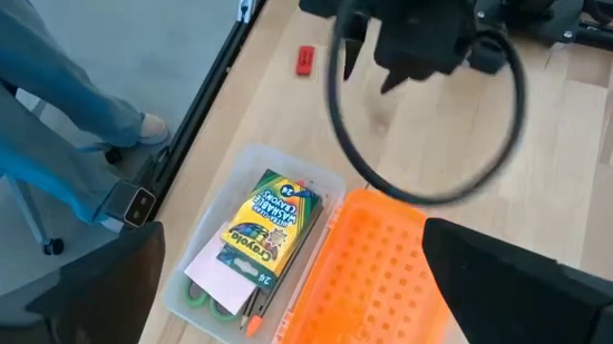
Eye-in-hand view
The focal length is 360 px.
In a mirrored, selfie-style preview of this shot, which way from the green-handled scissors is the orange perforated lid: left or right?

left

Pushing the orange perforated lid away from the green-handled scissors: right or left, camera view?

right

